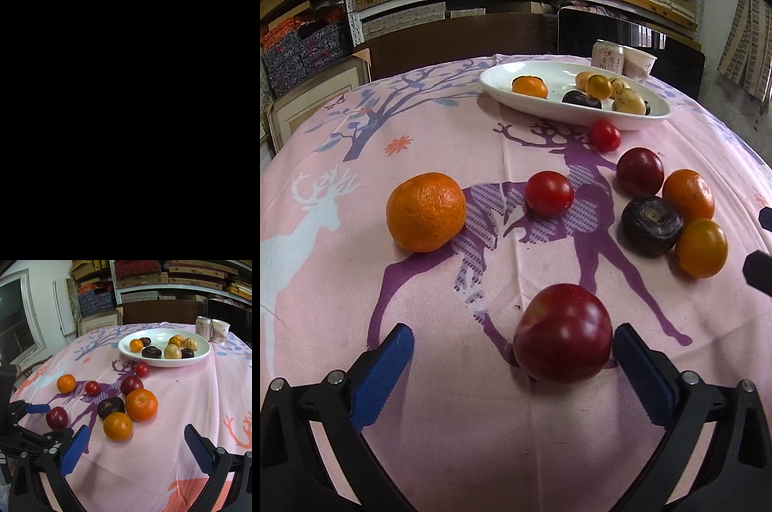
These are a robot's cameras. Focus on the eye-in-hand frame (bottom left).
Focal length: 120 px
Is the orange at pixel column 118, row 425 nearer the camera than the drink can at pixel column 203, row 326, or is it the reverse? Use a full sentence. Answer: For the orange at pixel column 118, row 425 versus the drink can at pixel column 203, row 326, closer to the camera is the orange.
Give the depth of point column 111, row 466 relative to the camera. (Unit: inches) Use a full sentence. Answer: Relative to the camera, point column 111, row 466 sits at a depth of 4.8 inches.
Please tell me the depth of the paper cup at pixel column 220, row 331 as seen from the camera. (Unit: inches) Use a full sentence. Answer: In camera coordinates, the paper cup at pixel column 220, row 331 has a depth of 11.1 inches.
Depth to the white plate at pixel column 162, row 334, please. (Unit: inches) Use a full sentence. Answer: Relative to the camera, the white plate at pixel column 162, row 334 sits at a depth of 15.4 inches.
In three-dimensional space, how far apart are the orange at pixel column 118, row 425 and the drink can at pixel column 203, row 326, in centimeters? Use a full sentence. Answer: The drink can at pixel column 203, row 326 lies at a distance from the orange at pixel column 118, row 425 of about 41.6 centimeters.
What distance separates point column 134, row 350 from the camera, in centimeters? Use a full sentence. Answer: Point column 134, row 350 sits 31.9 centimeters from the camera.
